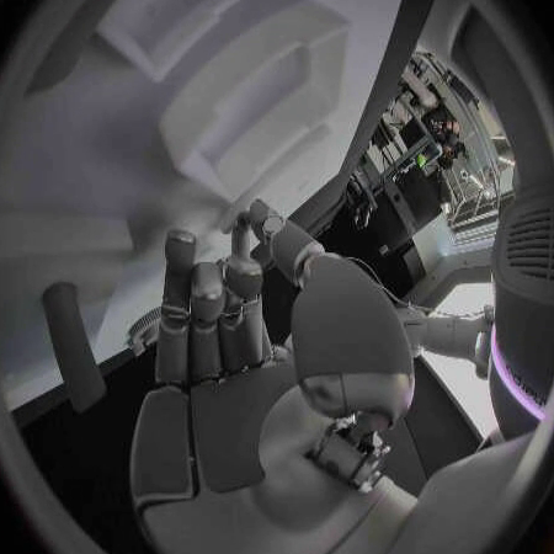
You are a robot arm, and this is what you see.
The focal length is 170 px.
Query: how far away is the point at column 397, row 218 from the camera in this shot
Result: ~87.9 centimeters
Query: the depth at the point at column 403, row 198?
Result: ~81.3 centimeters
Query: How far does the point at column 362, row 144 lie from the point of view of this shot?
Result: ~21.5 centimeters
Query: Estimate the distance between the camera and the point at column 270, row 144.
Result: ~6.9 centimeters
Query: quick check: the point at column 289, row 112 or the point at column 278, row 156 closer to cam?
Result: the point at column 289, row 112
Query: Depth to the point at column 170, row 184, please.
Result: ~6.2 centimeters
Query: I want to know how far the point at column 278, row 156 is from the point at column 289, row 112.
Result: ~4.2 centimeters
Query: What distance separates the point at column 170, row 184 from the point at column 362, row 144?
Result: ~28.1 centimeters
